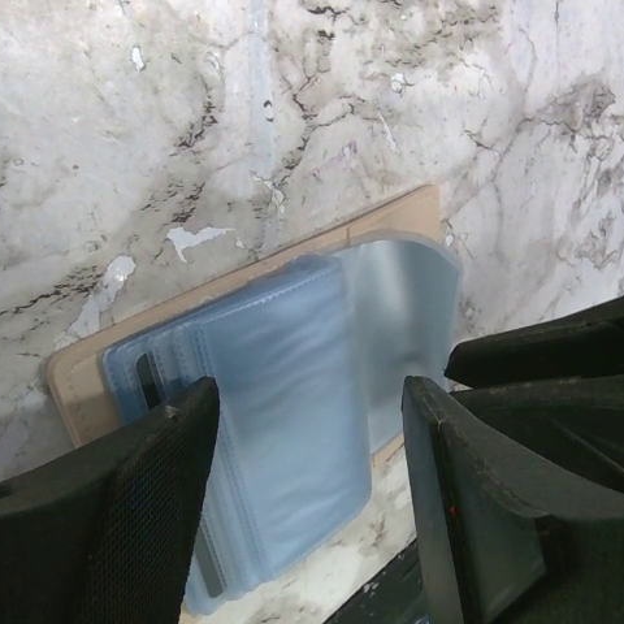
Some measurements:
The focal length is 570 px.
From the jaws, how far left or right is the tan tray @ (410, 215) in centimeters? Just the number. Positive means right.
Answer: 3.7
Tell me the distance between the camera and the tan tray. Measure in centimeters. Just the number.
Answer: 21.9
